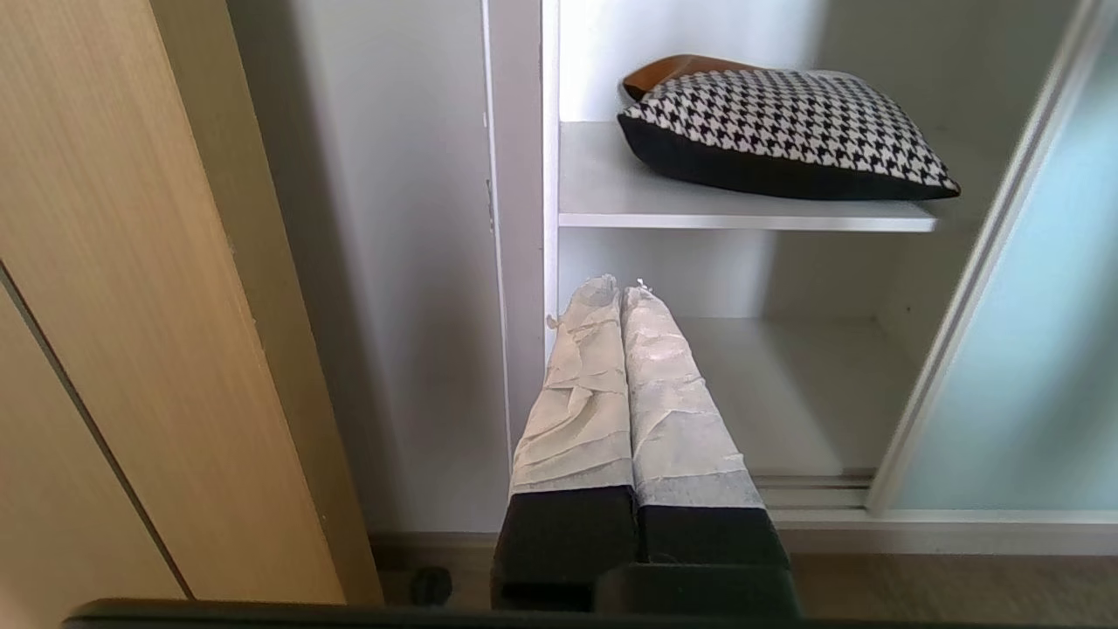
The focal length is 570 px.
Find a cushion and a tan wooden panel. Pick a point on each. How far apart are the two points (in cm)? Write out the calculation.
Cushion: at (786, 131), depth ≈ 70.5 cm
Tan wooden panel: at (131, 307), depth ≈ 30.4 cm
Difference across the image ≈ 56.2 cm
Depth difference = 70.5 − 30.4 = 40.1 cm
Total distance = √(difference across the image² + depth difference²) = √(56.2² + 40.1²) = 69.0 cm
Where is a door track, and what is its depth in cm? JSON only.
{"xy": [813, 488], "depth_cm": 92.2}
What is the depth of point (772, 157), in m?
0.70
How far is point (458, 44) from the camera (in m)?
0.49
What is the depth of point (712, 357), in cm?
118.3
